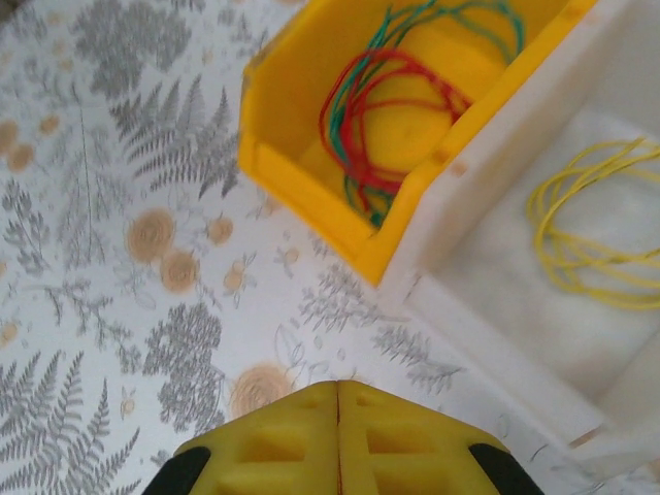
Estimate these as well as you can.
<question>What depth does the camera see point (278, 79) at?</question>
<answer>0.223 meters</answer>
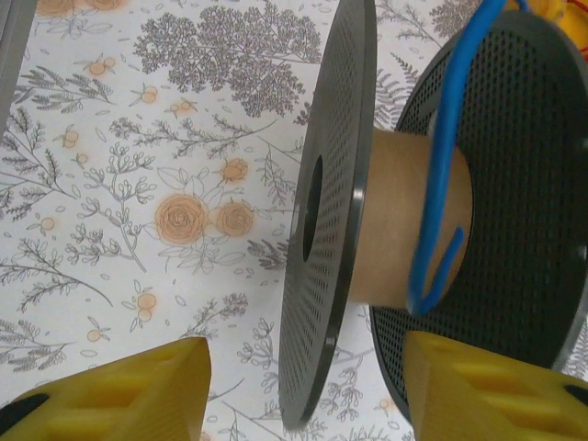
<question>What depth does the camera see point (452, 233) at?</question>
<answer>0.141 meters</answer>
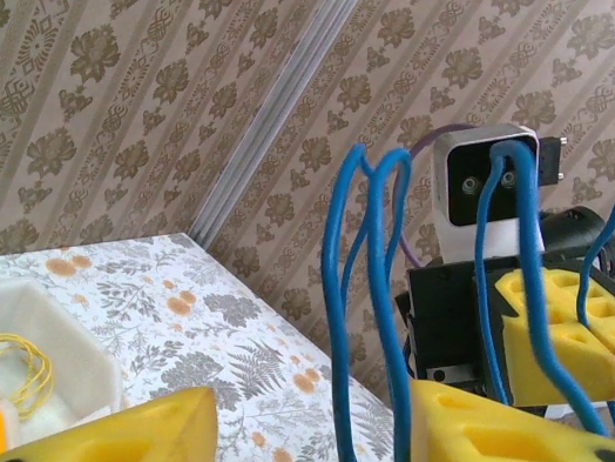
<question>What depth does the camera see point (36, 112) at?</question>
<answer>0.509 meters</answer>
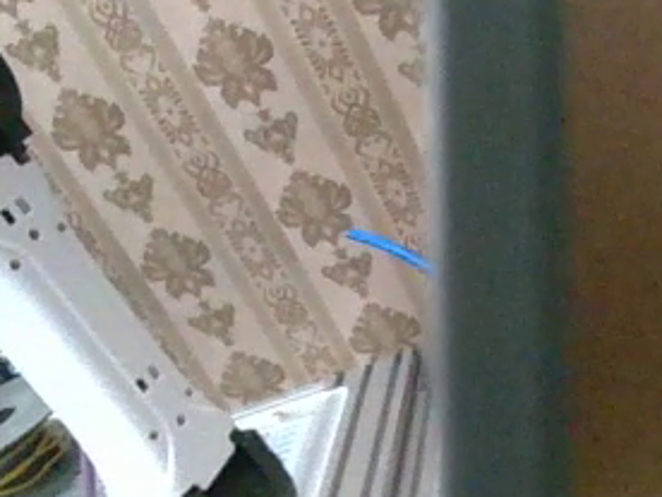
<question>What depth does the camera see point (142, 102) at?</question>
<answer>0.800 meters</answer>
